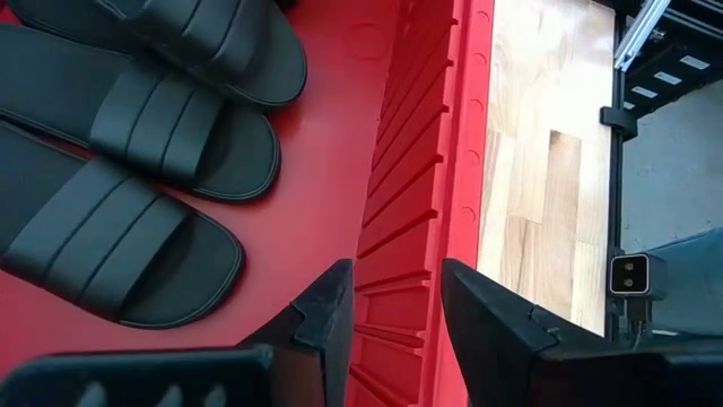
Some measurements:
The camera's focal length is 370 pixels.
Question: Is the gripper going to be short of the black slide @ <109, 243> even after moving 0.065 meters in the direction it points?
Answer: yes

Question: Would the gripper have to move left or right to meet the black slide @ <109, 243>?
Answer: left

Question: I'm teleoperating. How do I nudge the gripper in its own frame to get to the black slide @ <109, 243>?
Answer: 0.202 meters left; 0.063 meters down; 0.149 meters forward

